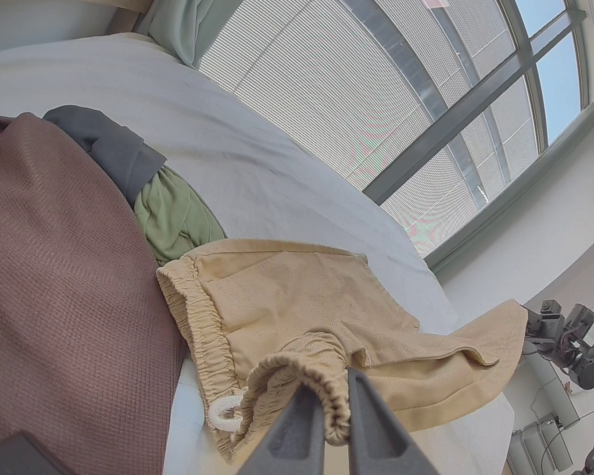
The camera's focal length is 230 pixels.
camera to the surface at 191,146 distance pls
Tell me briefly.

Along the camera's viewing axis, the surface at 191,146 is 0.374m out.

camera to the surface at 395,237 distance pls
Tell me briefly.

Along the camera's viewing axis, the surface at 395,237 is 1.142m out.

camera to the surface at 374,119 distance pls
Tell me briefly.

Along the camera's viewing axis, the surface at 374,119 is 1.210m out.

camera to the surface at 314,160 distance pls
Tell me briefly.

Along the camera's viewing axis, the surface at 314,160 is 1.031m out.

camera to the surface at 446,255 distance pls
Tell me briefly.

Along the camera's viewing axis, the surface at 446,255 is 1.788m out.

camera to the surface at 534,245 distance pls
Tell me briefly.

Along the camera's viewing axis, the surface at 534,245 is 1.243m out.

